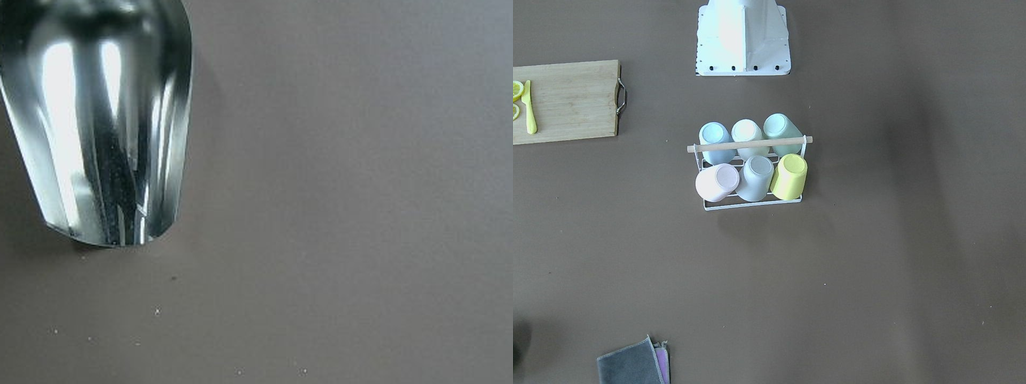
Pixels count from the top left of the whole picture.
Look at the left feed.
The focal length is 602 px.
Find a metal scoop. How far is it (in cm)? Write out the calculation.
Position in the image: (99, 103)
Edge pixels: (6, 104), (189, 104)
Size in the image = 189 − 6 = 183 px
Actual size ≈ 8.9 cm
Distance from the camera = focal length × actual size ÷ size in the image = 602 × 8.9 ÷ 183 = 29.3 cm
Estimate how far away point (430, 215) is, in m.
0.337
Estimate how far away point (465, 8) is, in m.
0.335
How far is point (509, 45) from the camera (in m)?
0.336
